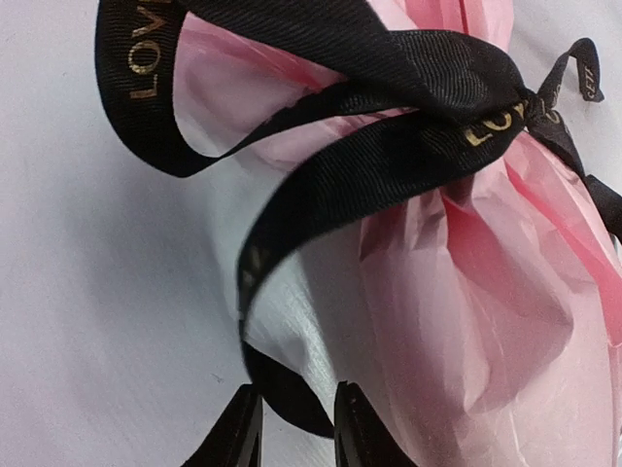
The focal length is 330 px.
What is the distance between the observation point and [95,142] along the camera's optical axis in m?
0.123

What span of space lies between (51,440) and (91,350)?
0.061m

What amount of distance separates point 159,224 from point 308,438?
0.109 meters

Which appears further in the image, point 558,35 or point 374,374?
point 558,35

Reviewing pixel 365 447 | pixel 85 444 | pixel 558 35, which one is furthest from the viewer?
pixel 558 35

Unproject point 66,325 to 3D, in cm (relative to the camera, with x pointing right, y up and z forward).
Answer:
(-10.2, -4.2, 11.4)

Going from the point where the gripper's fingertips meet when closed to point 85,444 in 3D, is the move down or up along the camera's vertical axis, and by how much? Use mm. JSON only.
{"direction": "down", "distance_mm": 49}

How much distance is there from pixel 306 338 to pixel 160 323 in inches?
2.31

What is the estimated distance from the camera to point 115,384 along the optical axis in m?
0.114

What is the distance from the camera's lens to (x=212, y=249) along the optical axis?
126mm

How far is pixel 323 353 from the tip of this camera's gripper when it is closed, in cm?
3.2

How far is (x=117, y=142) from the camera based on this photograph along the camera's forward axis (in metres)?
0.125

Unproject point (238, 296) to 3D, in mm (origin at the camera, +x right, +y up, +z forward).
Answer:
(-25, -26, 124)

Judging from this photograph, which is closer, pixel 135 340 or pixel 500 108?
pixel 500 108

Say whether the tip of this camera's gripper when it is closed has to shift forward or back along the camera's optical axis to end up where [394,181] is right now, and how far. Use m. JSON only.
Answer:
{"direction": "back", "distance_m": 0.025}

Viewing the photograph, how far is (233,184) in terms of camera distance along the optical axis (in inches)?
5.09

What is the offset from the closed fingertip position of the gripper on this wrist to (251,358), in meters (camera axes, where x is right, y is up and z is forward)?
(-0.021, 0.000, 0.030)

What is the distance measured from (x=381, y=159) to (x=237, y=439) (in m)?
0.073

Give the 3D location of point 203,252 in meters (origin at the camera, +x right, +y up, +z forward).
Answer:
(-0.039, -0.010, 0.125)

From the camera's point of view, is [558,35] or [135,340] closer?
[135,340]

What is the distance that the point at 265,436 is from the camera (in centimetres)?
12.0

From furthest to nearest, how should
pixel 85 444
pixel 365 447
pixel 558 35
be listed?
pixel 558 35 → pixel 85 444 → pixel 365 447

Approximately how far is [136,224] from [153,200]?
1.2 cm

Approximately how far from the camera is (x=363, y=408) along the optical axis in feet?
0.244

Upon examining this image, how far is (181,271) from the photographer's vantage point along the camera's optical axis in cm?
12.3

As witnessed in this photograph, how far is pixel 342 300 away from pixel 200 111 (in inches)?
3.76

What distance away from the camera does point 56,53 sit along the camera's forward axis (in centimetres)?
12.4
